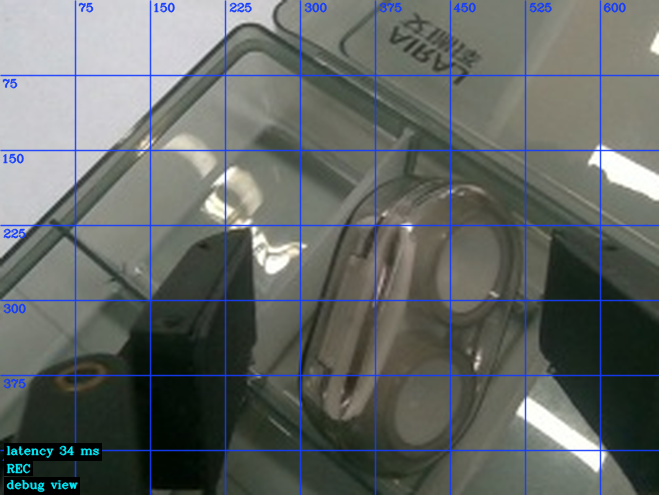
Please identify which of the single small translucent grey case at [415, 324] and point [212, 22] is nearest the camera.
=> The single small translucent grey case at [415, 324]
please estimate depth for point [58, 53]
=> 0.185 metres
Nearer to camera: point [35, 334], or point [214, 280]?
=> Point [214, 280]
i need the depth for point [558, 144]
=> 0.164 metres
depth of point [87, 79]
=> 0.181 metres
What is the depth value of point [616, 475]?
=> 0.136 metres
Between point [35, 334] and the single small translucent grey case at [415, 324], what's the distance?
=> 0.104 metres
